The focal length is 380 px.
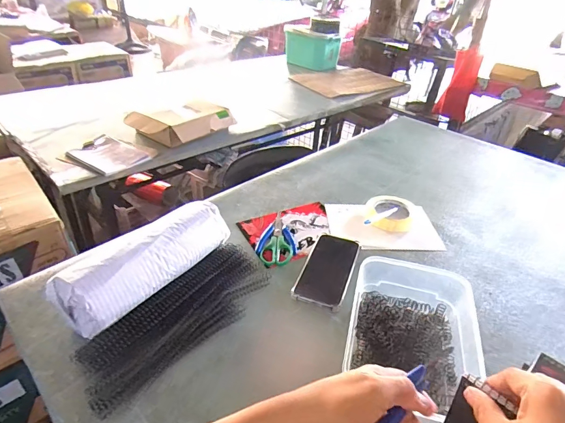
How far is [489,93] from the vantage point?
6.277 ft

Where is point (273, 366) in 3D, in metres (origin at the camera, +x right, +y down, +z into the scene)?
(-0.012, 0.207, 0.501)

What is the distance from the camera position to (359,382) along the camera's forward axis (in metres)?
0.28

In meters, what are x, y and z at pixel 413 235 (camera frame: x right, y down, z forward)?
(0.260, 0.047, 0.746)

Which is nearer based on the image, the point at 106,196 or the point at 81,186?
the point at 81,186

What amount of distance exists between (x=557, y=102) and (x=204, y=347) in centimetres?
200.9

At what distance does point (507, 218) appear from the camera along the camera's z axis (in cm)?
82.0

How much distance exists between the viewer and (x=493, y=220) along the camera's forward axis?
822 millimetres

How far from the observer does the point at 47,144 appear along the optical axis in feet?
4.10

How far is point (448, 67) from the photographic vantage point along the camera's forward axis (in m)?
2.19

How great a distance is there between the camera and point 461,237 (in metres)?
0.76

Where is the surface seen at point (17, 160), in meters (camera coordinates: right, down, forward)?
(-0.894, -0.172, 1.296)

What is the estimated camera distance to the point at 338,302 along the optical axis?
581 mm

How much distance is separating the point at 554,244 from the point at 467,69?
4.989 feet

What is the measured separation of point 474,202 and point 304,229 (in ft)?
1.41

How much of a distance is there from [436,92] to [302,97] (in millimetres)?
834

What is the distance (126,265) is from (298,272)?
0.27 meters

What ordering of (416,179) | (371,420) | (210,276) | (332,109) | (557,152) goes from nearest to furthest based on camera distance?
(371,420) < (210,276) < (416,179) < (557,152) < (332,109)

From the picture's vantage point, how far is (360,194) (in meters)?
0.90

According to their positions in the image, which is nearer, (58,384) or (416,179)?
(58,384)

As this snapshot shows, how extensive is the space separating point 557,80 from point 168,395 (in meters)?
2.19

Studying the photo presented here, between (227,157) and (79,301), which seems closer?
(79,301)

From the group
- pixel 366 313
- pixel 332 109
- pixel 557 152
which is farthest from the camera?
pixel 332 109
